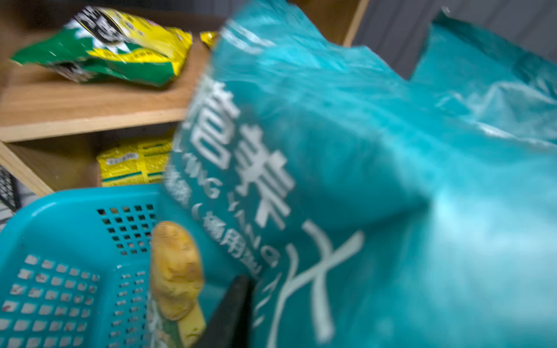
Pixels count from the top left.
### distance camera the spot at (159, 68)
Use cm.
It's roughly 16.5 cm from the lens.

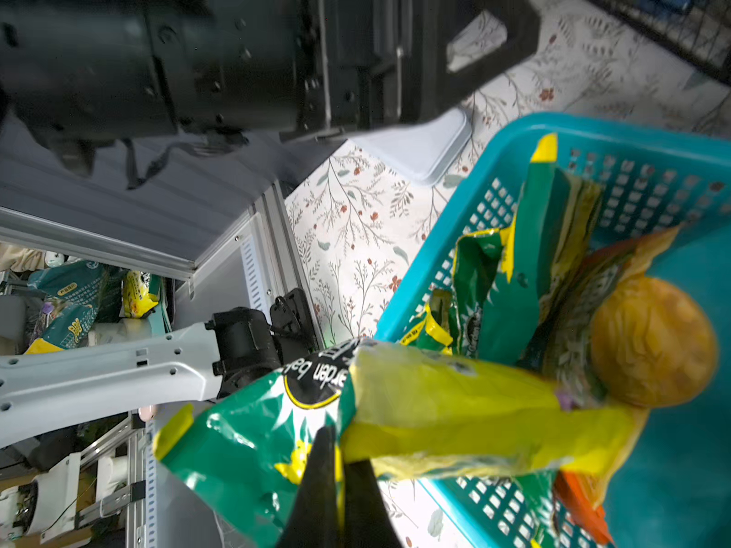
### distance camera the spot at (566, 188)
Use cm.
It's roughly 16.6 cm from the lens.

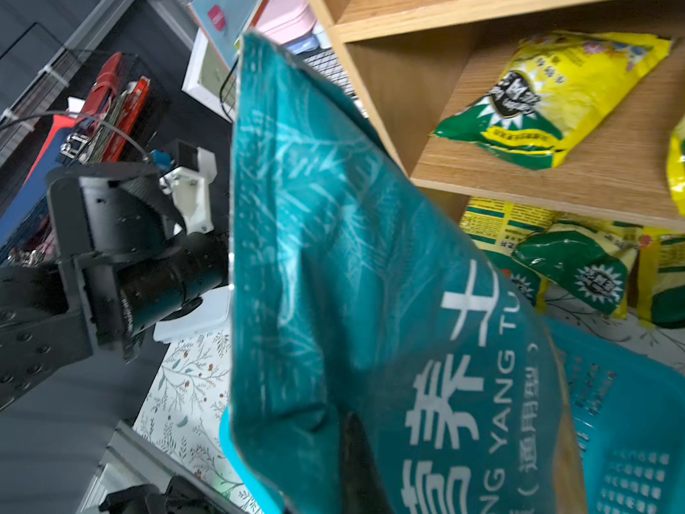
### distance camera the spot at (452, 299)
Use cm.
It's roughly 11.3 cm from the lens.

